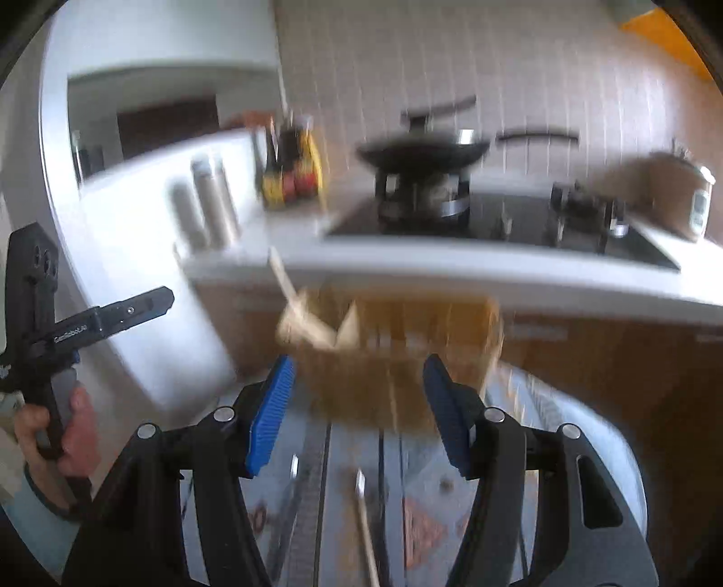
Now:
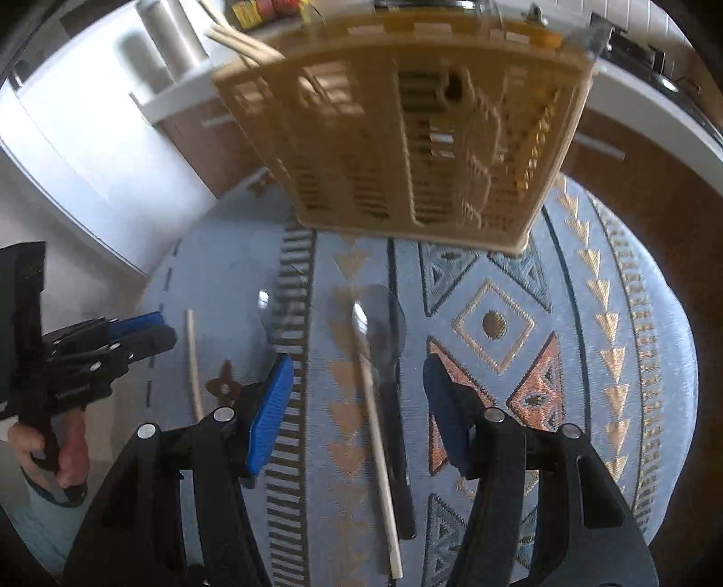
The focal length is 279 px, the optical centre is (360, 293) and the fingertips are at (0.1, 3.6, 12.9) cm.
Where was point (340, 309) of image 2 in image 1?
[347, 477]
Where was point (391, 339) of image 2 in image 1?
[379, 497]
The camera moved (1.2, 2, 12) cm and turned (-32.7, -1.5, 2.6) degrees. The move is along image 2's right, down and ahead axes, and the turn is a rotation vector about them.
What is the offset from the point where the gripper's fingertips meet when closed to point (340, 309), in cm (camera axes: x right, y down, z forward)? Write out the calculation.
Match in image 1: (347, 477)
Lens distortion: too large to triangulate
Depth by eye ≈ 19.1 cm
Right of the camera = (x − centre x) × depth / focal length = (340 − 360) × 19.1 / 279 = -1.4 cm
Down from the camera = (y − centre y) × depth / focal length = (309 − 293) × 19.1 / 279 = 1.1 cm
Offset = (right, down, depth) − fingertips = (-1.4, 1.1, 19.1) − (0.1, 3.6, 12.9) = (-1.5, -2.5, 6.2) cm
Would the fingertips close on that exact spot? no
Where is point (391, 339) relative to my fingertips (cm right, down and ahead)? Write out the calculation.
Match in image 1: (379, 497)
Lens distortion: too large to triangulate
Depth by eye ≈ 17.6 cm
Right of the camera = (x − centre x) × depth / focal length = (391 − 360) × 17.6 / 279 = 2.0 cm
Down from the camera = (y − centre y) × depth / focal length = (339 − 293) × 17.6 / 279 = 2.9 cm
Offset = (right, down, depth) − fingertips = (2.0, 2.9, 17.6) − (0.1, 3.6, 12.9) = (1.9, -0.7, 4.7) cm
Would the fingertips close on that exact spot? no
